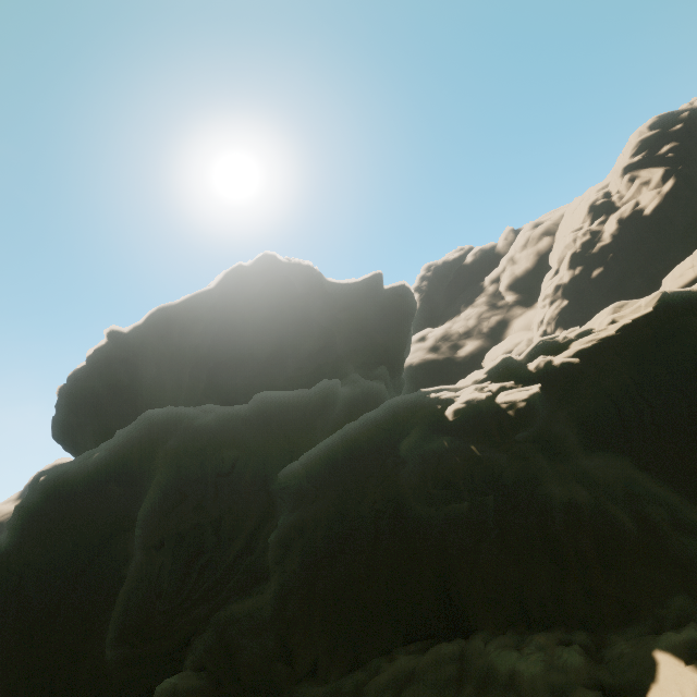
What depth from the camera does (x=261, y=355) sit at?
39.5m

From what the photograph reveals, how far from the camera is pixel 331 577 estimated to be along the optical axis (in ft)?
48.6

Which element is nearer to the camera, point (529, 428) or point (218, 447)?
point (529, 428)

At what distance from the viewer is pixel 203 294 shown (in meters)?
40.9

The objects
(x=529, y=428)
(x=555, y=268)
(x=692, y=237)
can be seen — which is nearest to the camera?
(x=529, y=428)

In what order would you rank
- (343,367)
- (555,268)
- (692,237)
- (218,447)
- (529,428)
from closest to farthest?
(529,428) → (218,447) → (343,367) → (692,237) → (555,268)

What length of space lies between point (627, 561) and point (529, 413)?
5726mm

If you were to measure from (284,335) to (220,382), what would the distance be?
8945mm

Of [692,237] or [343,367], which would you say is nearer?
[343,367]

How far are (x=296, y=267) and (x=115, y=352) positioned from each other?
79.9ft

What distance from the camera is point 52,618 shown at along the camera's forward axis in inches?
640

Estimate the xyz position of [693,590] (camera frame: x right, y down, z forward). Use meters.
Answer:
(10.67, 7.50, 10.79)

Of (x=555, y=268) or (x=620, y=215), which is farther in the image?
(x=555, y=268)

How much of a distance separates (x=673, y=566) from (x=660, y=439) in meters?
6.66

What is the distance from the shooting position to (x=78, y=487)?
17375 mm

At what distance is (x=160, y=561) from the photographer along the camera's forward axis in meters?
16.5

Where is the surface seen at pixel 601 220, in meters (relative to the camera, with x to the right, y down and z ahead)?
(42.87, -21.66, 59.00)

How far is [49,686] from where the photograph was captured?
15.9 metres

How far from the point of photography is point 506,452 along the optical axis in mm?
14703

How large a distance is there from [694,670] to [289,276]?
144ft

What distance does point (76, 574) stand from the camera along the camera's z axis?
16984 millimetres

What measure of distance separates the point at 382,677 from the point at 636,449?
47.5ft

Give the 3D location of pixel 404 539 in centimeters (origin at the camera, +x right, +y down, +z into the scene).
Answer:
(245, 835, 1522)
